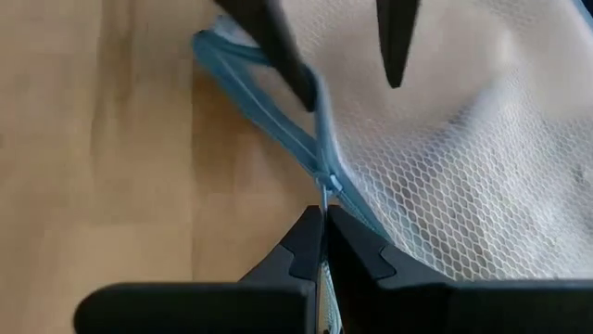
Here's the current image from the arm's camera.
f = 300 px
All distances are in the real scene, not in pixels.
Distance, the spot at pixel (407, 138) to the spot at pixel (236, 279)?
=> Straight line: 11.2 cm.
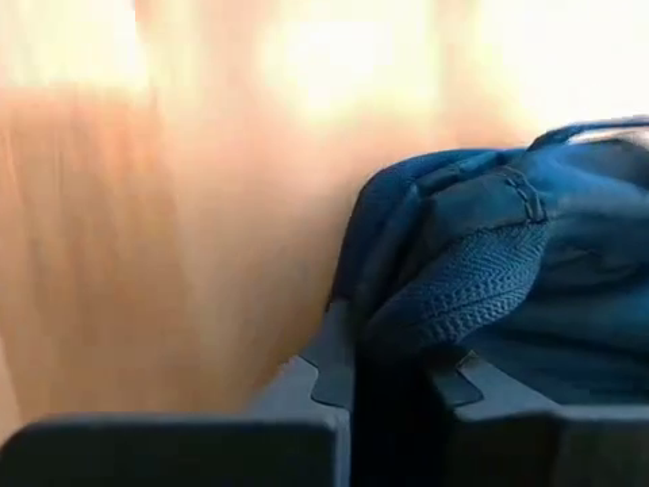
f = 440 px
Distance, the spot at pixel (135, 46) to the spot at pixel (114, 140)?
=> Straight line: 2.6 cm.
